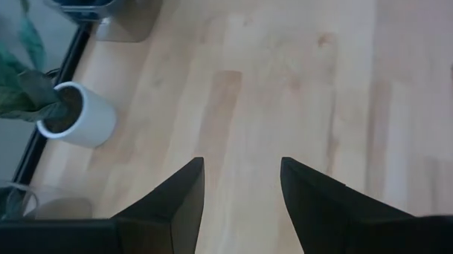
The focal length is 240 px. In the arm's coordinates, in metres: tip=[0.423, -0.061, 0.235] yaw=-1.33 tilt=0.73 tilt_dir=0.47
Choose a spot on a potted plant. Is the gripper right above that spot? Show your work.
Potted plant: at (59, 114)
Spot straight below the gripper: (261, 197)
Error right in the image ≈ -0.286 m
Error up in the image ≈ 0.119 m
Image right, in the arm's axes = (cos(yaw), sin(yaw)) = (cos(-1.33), sin(-1.33)) = (0.238, -0.971)
Image up, in the arm's axes = (-sin(yaw), cos(yaw)) = (0.971, 0.238)
Move = error right · image right + error up · image up = -0.286 · (0.238, -0.971) + 0.119 · (0.971, 0.238) = (0.047, 0.306) m
Target = tip + move = (0.423, -0.061) + (0.047, 0.306) = (0.470, 0.245) m
Length of the move = √(0.047² + 0.306²) = 0.310 m
Lined up (within 0.02 m)? 0.310 ≥ 0.02, so no
